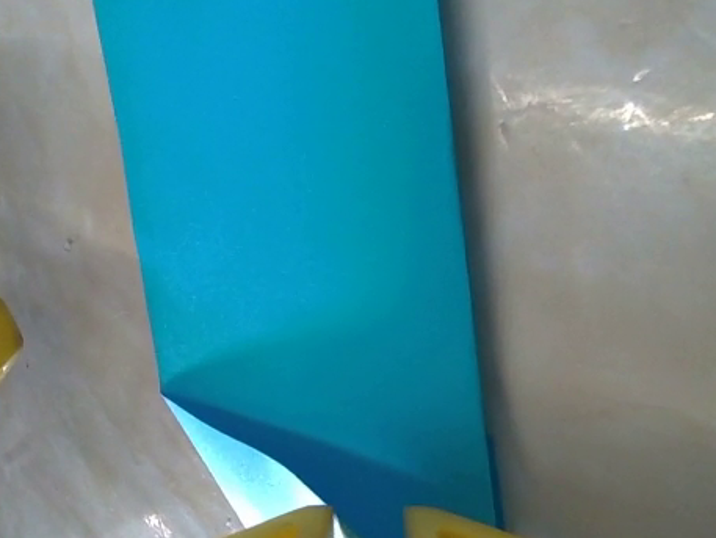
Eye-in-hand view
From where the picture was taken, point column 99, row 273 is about 175 mm away.
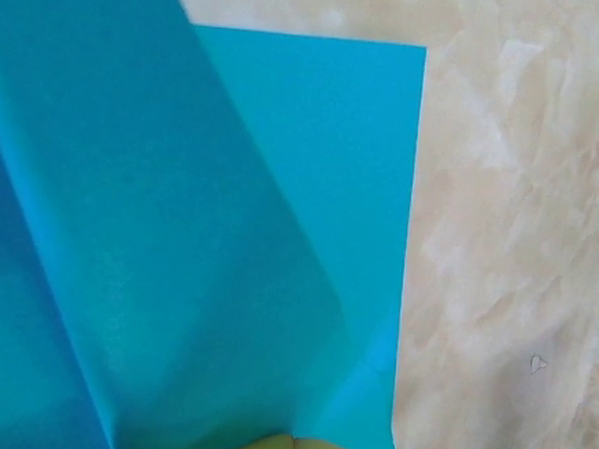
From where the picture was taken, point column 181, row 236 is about 68 mm away.
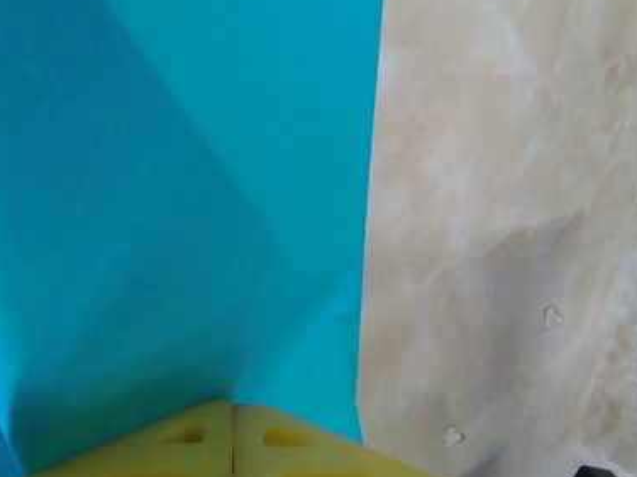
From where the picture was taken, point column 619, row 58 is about 184 mm away.
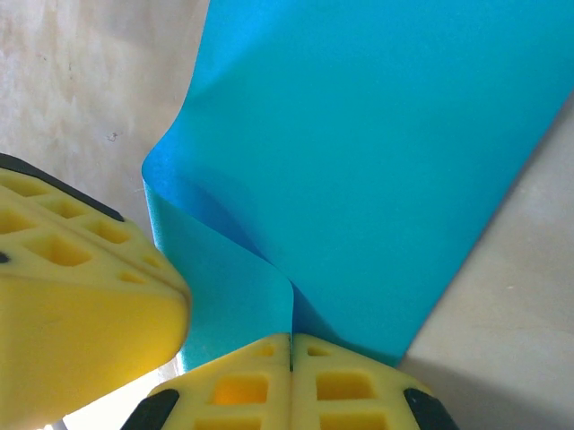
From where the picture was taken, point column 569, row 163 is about 58 mm away.
